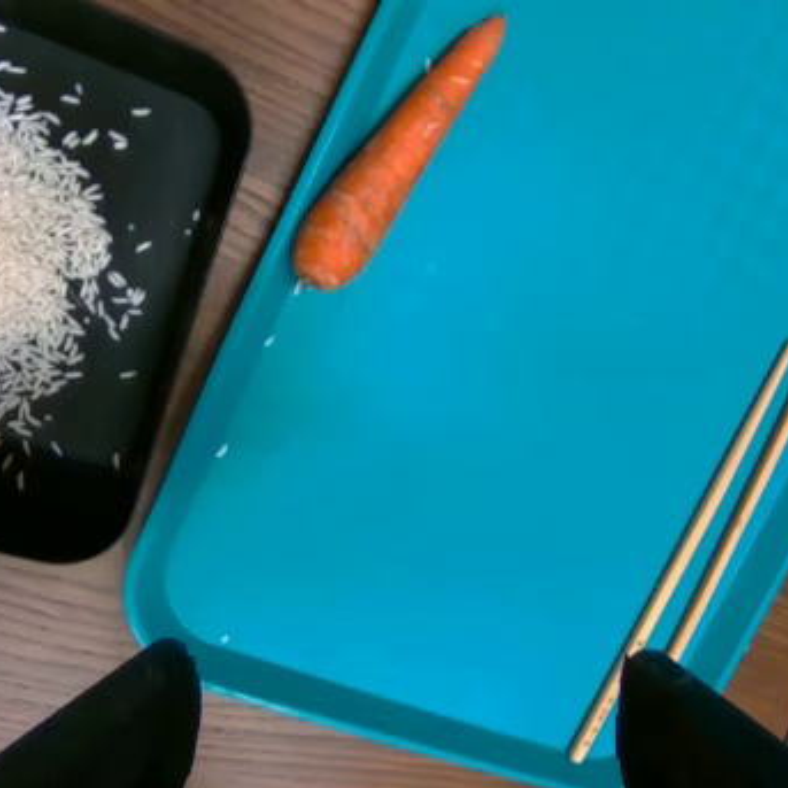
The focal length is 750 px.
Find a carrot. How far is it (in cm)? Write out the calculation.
Position in the image: (350, 219)
Edges: (377, 132), (427, 165)
Size in pixels = √((427 − 377)² + (165 − 132)²) = 60 px
Actual size ≈ 2.3 cm
Depth = focal length × actual size ÷ size in pixels = 750 × 2.3 ÷ 60 = 28.7 cm
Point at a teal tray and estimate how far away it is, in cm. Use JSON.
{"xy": [713, 182], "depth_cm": 34.0}
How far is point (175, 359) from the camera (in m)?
0.278
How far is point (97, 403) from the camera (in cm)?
29.5
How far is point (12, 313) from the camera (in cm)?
27.9
